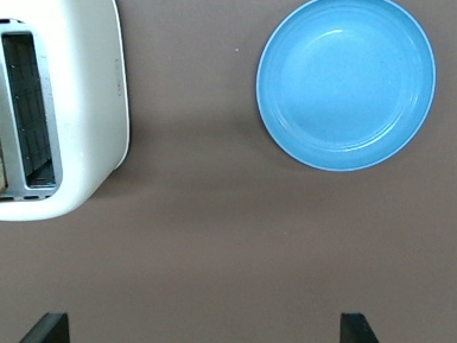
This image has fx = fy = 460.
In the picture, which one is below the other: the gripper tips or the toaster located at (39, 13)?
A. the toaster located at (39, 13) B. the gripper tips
B.
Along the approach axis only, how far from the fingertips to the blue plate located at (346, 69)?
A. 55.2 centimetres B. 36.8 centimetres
B.
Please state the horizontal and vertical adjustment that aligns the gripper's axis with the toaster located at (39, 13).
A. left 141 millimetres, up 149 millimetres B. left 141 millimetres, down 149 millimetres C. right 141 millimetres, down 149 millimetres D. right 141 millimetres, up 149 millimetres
A.
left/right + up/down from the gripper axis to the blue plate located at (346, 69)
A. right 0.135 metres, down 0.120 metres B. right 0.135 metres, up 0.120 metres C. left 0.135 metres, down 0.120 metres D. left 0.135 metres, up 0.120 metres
B.
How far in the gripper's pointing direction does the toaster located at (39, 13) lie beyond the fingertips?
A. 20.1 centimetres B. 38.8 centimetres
A.
